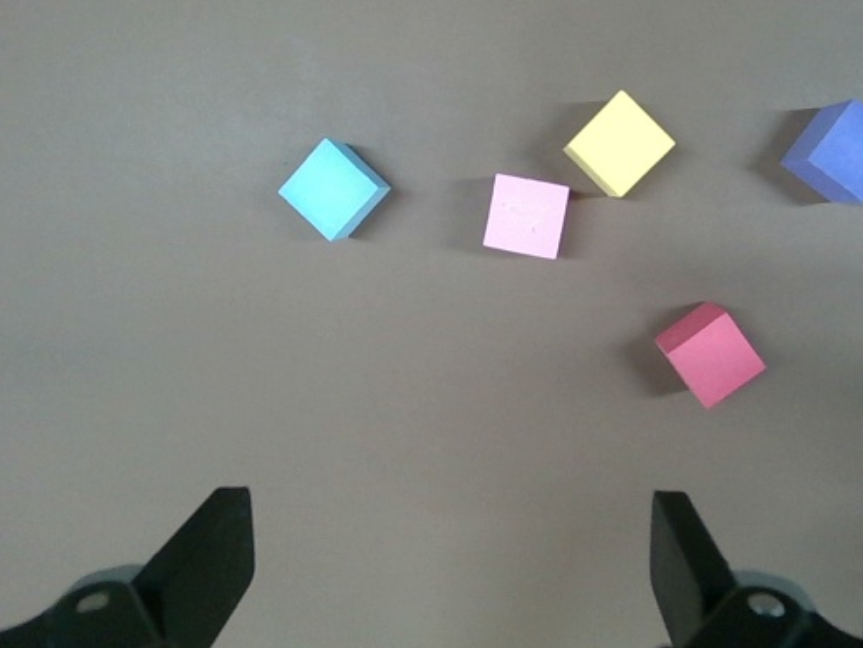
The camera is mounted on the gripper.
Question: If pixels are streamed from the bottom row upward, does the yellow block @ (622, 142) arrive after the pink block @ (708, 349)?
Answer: yes

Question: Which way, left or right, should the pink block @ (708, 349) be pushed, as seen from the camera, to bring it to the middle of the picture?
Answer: left

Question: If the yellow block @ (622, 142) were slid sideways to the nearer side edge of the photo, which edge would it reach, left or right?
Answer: right

